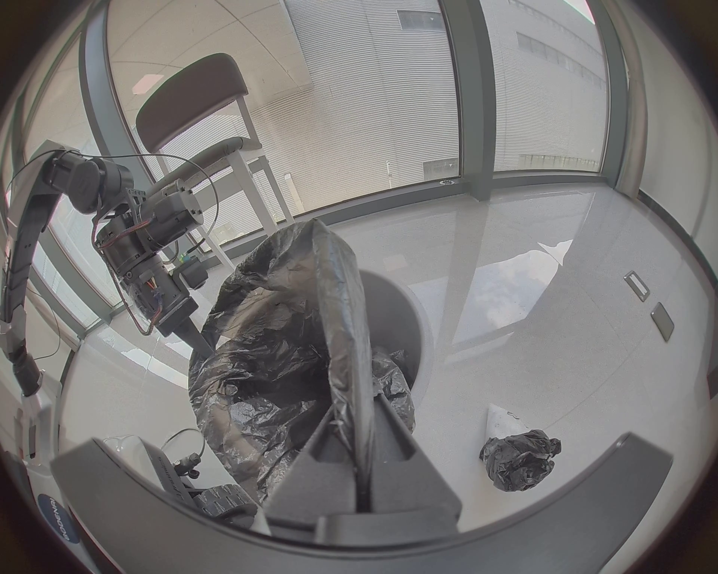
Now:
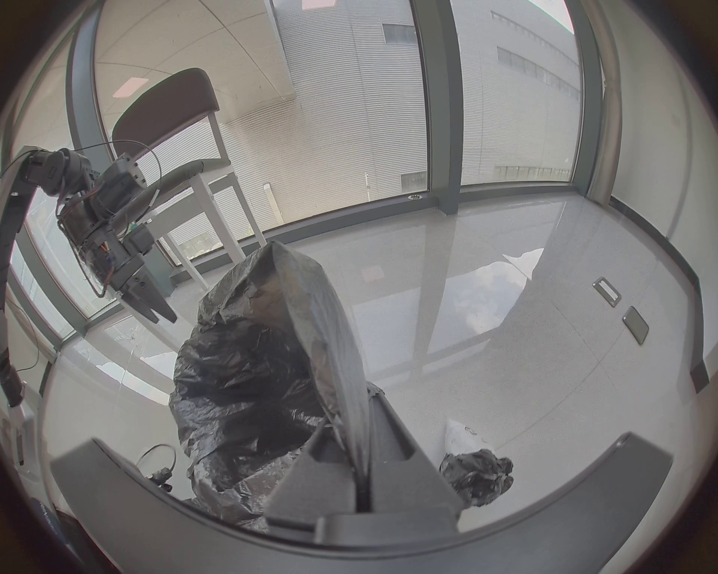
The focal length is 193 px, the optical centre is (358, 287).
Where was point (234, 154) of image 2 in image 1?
[260, 140]
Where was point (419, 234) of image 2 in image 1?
[450, 220]
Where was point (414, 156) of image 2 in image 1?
[438, 143]
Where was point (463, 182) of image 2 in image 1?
[496, 168]
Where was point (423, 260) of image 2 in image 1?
[458, 246]
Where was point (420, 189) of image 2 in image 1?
[450, 175]
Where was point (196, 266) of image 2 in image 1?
[226, 251]
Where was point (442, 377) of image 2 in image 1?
[483, 362]
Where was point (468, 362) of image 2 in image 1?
[507, 347]
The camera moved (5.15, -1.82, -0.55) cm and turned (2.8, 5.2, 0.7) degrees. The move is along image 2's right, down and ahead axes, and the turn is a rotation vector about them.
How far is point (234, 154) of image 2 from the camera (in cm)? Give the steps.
Match in image 1: (260, 140)
Lens distortion: too large to triangulate
Depth ~ 60.7 cm
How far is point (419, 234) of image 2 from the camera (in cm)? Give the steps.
Match in image 1: (450, 220)
Lens distortion: too large to triangulate
Depth ~ 72.7 cm
